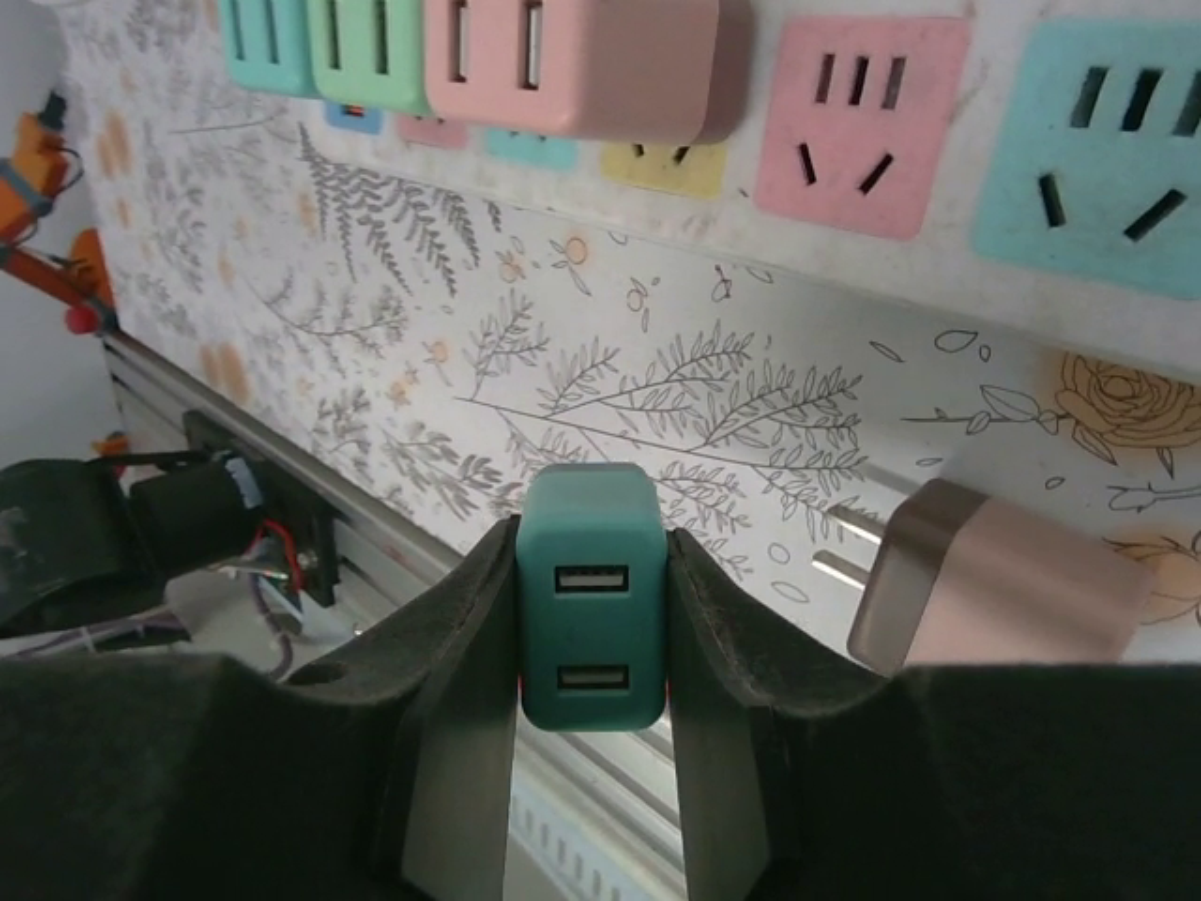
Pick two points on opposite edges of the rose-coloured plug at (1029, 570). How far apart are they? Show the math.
Real size ≈ 6.3 cm
Edges: (842, 579), (1136, 565)
Size in pixels = √((1136 - 842)² + (579 - 565)²) = 294 px
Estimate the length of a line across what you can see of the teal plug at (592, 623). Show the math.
Real size ≈ 4.9 cm
Edges: (592, 464), (592, 731)
Size in pixels = 731 - 464 = 267 px
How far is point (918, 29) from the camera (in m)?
0.12
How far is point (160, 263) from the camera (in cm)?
49.1
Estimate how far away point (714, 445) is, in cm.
20.7
